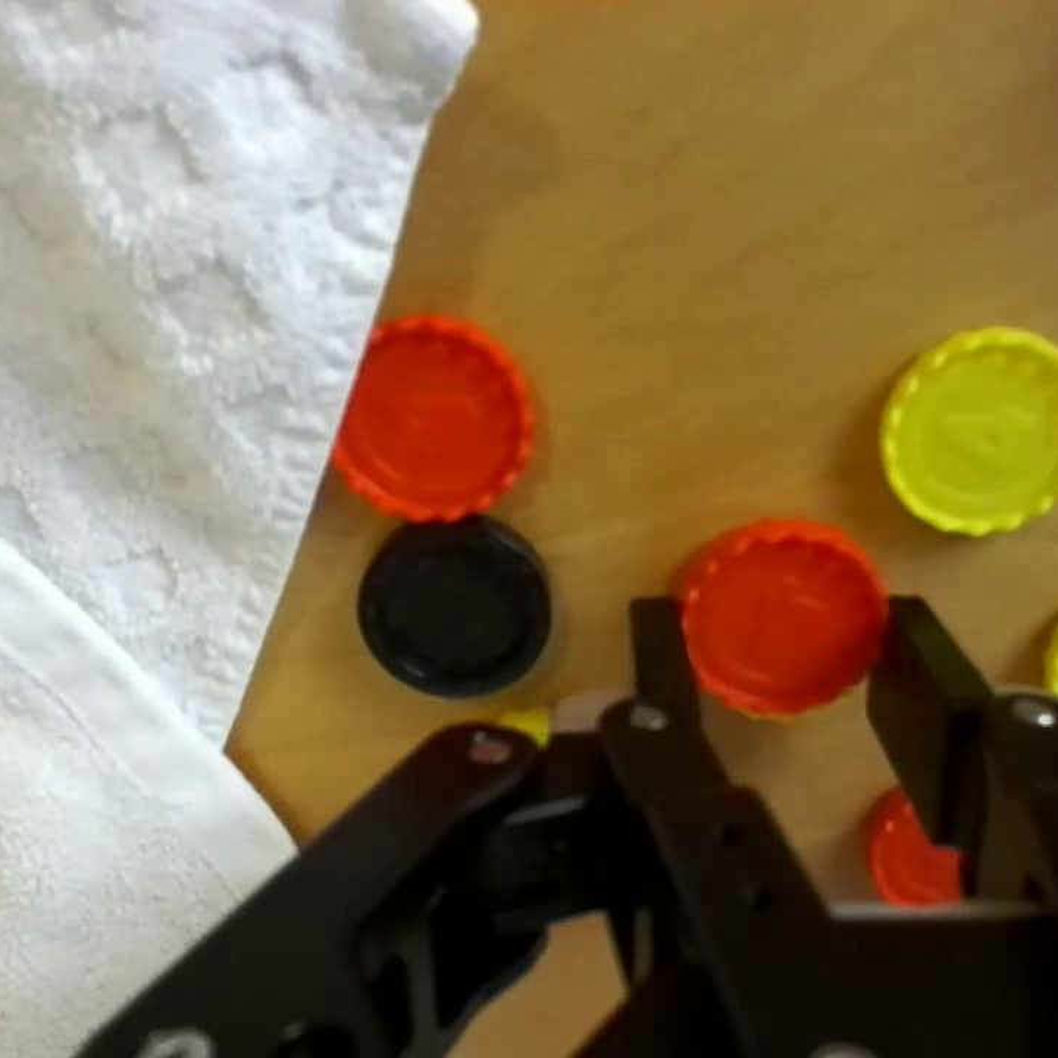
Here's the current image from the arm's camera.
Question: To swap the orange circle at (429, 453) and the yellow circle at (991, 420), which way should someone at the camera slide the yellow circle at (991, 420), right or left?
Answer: Left

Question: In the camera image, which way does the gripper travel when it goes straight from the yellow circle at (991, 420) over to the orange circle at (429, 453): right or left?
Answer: Left

